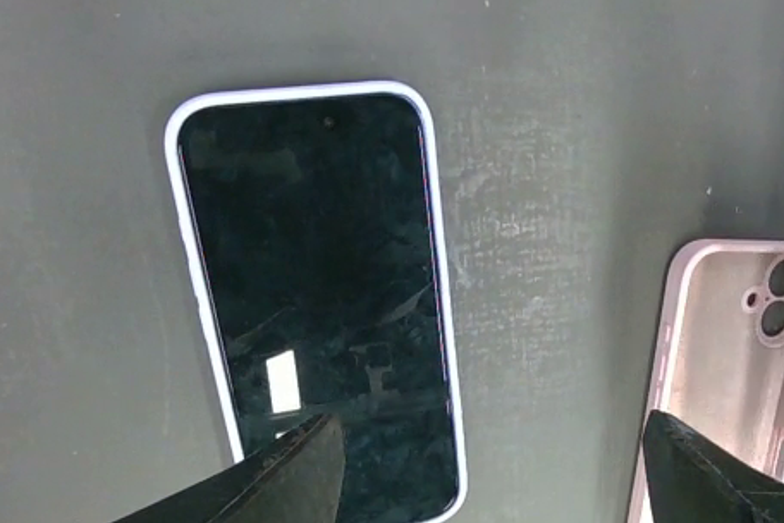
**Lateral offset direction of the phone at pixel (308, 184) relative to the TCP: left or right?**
left

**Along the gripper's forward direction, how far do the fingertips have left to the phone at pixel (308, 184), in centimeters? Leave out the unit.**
7.8

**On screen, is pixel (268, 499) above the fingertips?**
no

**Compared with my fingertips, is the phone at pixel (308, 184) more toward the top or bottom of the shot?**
top

